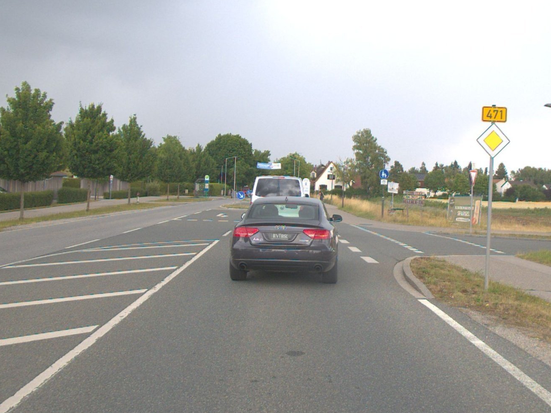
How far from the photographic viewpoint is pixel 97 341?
22.5ft

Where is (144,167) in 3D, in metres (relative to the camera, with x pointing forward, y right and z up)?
(58.28, -11.18, 3.22)

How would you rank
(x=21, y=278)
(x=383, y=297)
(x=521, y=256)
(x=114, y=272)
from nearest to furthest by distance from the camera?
(x=383, y=297) → (x=21, y=278) → (x=114, y=272) → (x=521, y=256)

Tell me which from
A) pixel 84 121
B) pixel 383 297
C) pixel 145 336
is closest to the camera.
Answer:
pixel 145 336

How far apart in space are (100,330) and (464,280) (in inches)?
267

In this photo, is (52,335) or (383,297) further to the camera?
(383,297)

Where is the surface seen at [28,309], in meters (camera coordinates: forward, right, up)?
(8.58, -3.07, -1.22)

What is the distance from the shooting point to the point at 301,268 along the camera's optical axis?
10.5 m

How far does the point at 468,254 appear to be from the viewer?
1965 centimetres

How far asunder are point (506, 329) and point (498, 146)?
426 centimetres

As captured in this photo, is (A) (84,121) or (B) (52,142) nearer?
(B) (52,142)

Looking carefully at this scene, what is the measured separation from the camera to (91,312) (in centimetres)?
844

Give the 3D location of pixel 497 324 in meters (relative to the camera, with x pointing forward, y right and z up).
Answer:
(8.03, 2.63, -1.33)

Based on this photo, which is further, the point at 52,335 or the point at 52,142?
the point at 52,142

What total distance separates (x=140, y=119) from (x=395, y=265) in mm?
47517

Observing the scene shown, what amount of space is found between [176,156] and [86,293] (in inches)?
2725

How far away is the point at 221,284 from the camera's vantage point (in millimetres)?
11154

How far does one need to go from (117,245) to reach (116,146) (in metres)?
30.2

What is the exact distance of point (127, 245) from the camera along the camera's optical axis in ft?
59.7

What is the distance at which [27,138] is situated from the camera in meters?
34.5

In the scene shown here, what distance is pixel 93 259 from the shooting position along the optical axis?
48.2ft

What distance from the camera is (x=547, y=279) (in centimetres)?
1409

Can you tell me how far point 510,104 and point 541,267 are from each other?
23.0 ft
